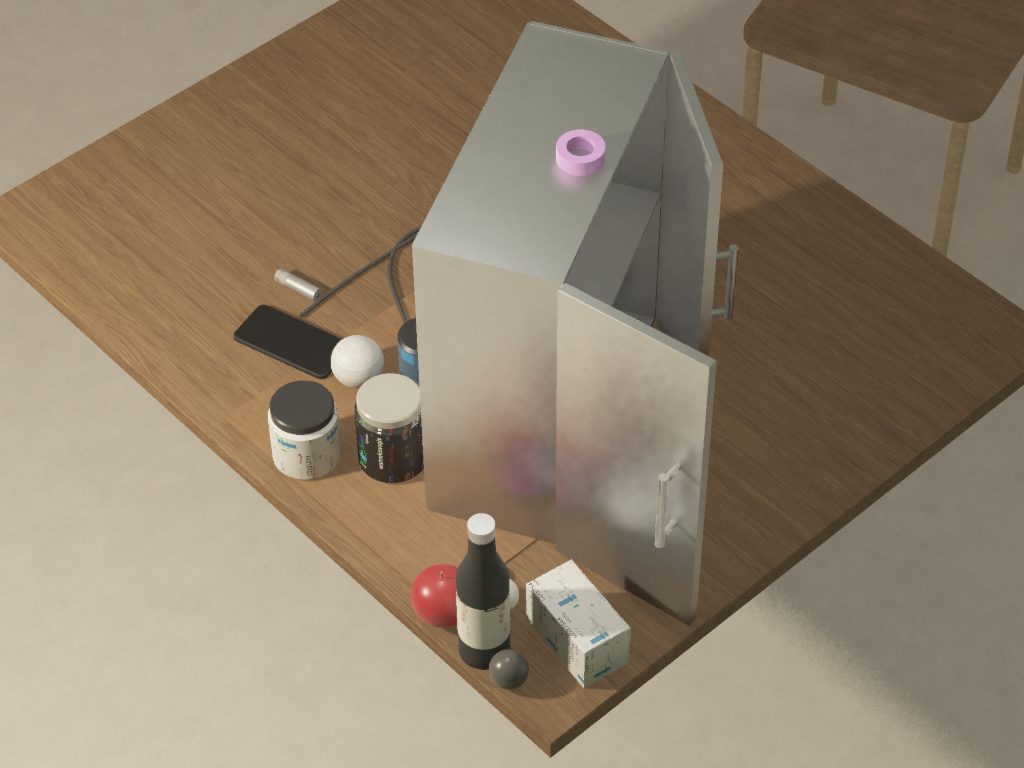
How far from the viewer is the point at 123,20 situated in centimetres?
501.9

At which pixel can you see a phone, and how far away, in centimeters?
(288,340), 321.5 centimeters

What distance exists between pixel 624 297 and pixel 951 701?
3.507ft

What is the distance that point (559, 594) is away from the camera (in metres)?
2.872

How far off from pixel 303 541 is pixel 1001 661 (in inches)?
44.95

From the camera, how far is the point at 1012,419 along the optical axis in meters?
4.308

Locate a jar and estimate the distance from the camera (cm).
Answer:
(304, 430), 300.3 cm

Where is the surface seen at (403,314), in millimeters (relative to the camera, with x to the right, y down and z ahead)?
(-140, -90, 3248)

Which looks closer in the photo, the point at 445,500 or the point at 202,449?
the point at 445,500

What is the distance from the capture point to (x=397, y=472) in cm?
304.7

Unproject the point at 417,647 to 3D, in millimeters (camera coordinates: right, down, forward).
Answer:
(-150, 418, 4002)

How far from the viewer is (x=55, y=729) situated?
390.5cm

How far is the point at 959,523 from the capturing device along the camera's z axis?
4159mm

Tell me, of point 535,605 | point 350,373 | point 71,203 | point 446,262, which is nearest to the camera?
point 446,262

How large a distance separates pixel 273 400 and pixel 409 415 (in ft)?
0.560

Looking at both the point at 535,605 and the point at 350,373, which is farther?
the point at 350,373

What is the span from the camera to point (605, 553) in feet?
9.617

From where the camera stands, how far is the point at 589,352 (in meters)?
2.696

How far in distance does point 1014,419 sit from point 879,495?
1.299 m
